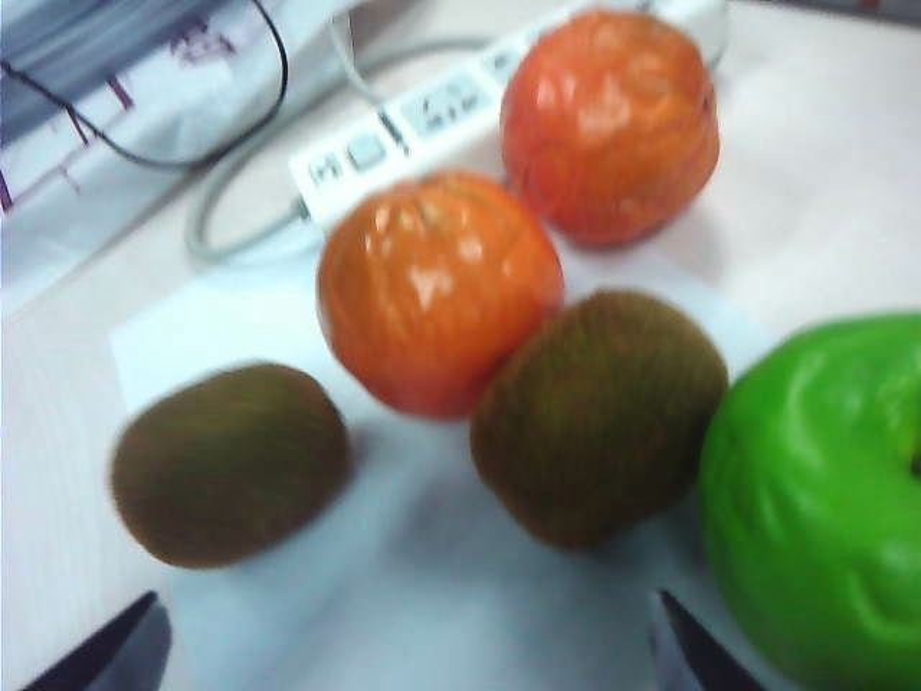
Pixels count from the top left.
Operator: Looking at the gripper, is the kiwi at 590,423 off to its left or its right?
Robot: Right.
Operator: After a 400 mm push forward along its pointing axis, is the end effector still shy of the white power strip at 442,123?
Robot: Nope.
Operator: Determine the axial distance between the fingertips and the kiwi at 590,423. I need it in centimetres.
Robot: 6.0 cm.
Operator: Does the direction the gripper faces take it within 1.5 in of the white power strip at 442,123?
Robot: Yep.
